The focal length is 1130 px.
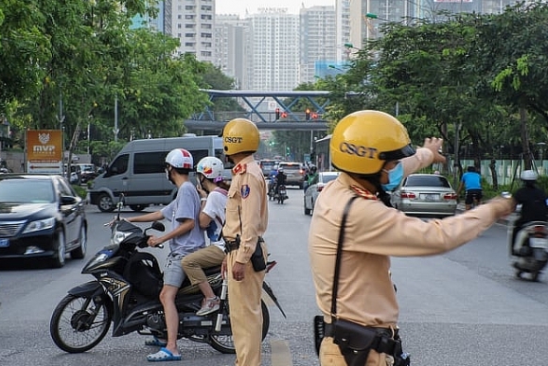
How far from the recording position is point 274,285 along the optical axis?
14.7 m

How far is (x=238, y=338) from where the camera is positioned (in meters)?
7.15

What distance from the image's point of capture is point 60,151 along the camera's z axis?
42.2 m

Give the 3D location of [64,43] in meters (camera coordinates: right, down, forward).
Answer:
(-5.68, -3.80, 30.59)

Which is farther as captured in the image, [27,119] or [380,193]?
[27,119]

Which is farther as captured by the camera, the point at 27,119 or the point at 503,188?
the point at 27,119

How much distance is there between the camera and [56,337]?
351 inches

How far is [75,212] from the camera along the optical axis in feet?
60.5

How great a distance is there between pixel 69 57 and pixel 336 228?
30571 mm

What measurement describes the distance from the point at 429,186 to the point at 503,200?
30343 mm

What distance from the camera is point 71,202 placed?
18.1 meters

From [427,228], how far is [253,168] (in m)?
3.62

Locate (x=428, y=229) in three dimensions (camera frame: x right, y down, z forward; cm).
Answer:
(50, 15, 369)

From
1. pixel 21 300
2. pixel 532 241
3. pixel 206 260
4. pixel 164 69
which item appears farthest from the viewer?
pixel 164 69

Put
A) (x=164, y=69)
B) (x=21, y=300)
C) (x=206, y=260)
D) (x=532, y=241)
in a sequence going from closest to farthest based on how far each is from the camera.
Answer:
(x=206, y=260)
(x=21, y=300)
(x=532, y=241)
(x=164, y=69)

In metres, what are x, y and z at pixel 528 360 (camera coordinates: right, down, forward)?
(2.00, 1.40, 8.87)

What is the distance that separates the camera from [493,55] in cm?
3233

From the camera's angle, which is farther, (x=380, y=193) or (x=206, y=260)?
(x=206, y=260)

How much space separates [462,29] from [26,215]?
2120 cm

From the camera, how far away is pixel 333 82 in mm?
63645

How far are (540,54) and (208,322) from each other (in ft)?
76.0

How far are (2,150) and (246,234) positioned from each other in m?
70.3

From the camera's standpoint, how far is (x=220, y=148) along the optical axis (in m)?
38.5
